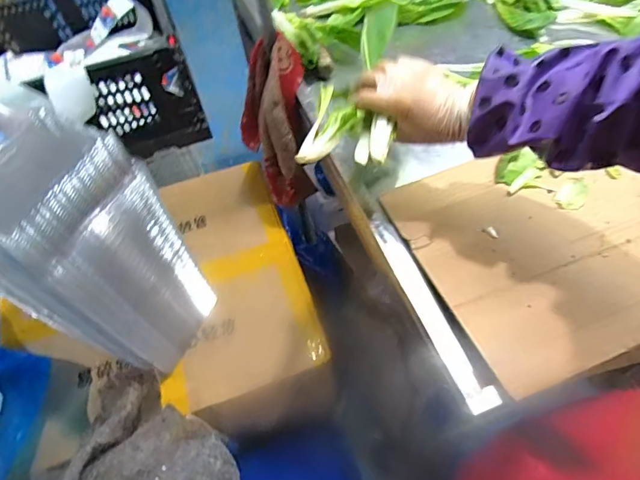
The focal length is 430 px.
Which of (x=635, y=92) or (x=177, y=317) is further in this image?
(x=177, y=317)

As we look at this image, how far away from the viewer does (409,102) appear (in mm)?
421

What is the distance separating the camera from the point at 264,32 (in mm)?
610

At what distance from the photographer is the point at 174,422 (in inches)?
22.40

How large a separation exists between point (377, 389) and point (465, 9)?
2.678ft

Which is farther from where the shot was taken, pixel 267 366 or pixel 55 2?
pixel 55 2

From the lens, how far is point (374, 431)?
3.266ft

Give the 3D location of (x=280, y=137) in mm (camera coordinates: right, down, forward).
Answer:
(-64, -165, 687)

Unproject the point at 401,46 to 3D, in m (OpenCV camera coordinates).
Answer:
(0.138, -0.330, 0.726)

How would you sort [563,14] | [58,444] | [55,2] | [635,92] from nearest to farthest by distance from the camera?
[635,92] < [58,444] < [563,14] < [55,2]

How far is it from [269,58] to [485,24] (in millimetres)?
378

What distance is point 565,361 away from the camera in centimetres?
41.8

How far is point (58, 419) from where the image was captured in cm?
65.7

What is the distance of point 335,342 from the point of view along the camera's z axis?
103.4cm

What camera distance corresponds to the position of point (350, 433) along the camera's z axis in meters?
0.983

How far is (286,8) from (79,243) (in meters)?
0.584

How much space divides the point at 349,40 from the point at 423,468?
35.91 inches

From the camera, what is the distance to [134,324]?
1.894 ft

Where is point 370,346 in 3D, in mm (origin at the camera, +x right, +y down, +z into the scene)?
(124, 260, 1042)

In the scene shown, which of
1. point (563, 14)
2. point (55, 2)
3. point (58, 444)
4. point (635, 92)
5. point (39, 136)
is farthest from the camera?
point (55, 2)

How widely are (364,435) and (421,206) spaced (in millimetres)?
662

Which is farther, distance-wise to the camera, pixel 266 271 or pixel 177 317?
pixel 266 271

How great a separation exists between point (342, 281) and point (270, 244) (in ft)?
0.964
